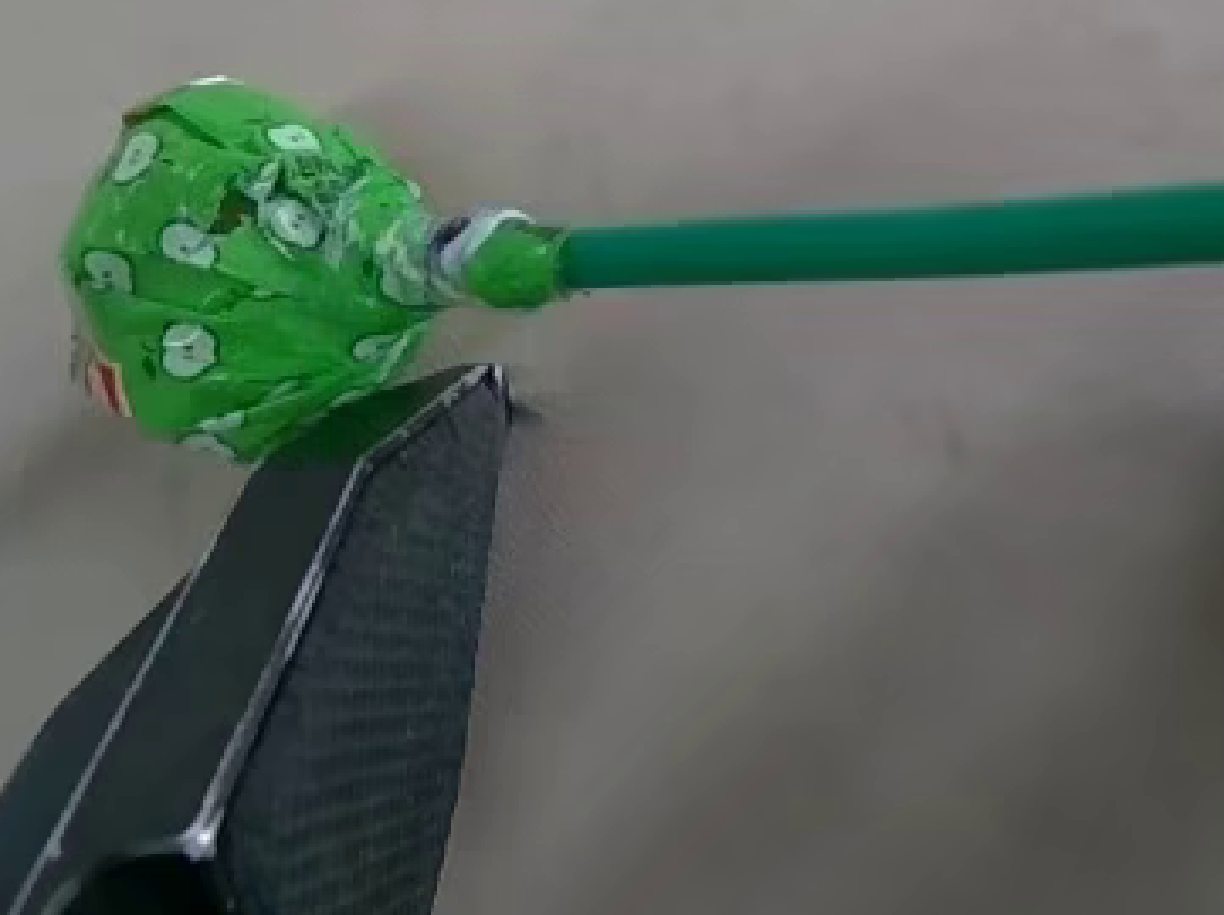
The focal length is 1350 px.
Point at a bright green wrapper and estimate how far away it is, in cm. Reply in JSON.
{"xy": [249, 249], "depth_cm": 9.7}
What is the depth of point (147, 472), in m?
0.11
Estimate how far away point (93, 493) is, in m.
0.11
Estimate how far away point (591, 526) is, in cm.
10.2
